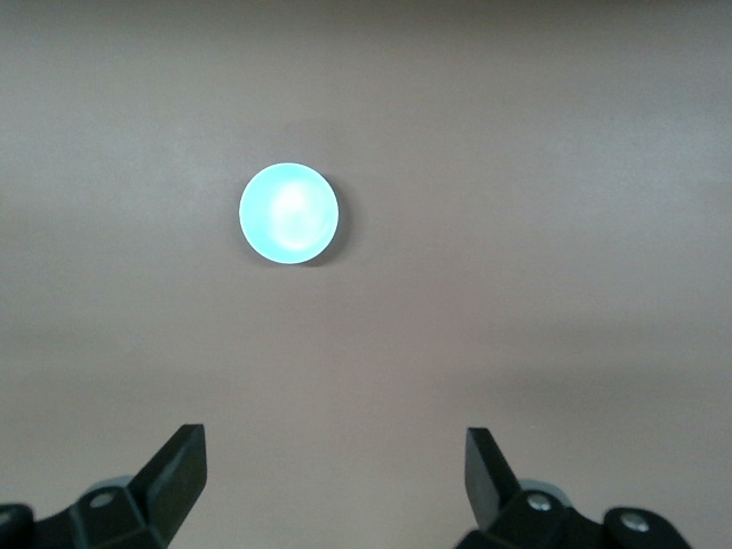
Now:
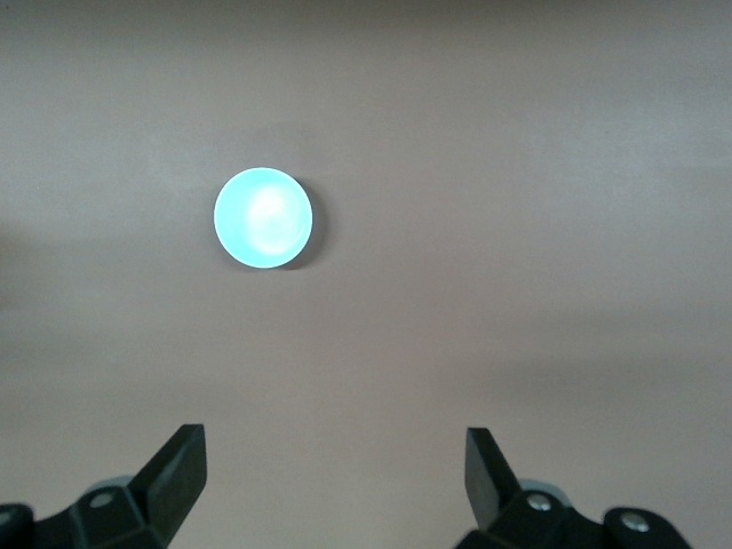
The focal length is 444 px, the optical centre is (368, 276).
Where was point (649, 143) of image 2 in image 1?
[676, 156]
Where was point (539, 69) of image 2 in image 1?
[571, 77]
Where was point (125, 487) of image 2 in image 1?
on the gripper
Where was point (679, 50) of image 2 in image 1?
[712, 65]
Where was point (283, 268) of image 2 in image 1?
[305, 264]
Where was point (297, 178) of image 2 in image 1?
[325, 175]
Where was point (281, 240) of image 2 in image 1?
[305, 237]
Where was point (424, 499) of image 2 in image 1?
[435, 501]
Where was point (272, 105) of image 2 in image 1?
[302, 101]
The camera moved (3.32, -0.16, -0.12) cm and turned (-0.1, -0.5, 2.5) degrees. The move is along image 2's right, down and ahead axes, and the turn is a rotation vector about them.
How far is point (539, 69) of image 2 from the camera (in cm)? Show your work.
In image 1: (571, 77)
Lens distortion: small
Corrected for the turn = (571, 77) rotated by (0.1, 0.5, -2.5) degrees = (567, 66)
Disparity in x = 567 − 539 = 28 px
Pixels from centre = 567 − 368 = 199 px
Depth = (focal length × move right − pixels from centre × move ahead) ÷ disparity = (444 × 3.32 − 199 × (-0.12)) ÷ 28 = (1474.08 − (-23.88)) ÷ 28 = 1497.96 ÷ 28 = 53.5 cm
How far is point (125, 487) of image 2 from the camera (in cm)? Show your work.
In image 1: it moves with the camera, so can't triangulate
Depth ≈ 11.2 cm
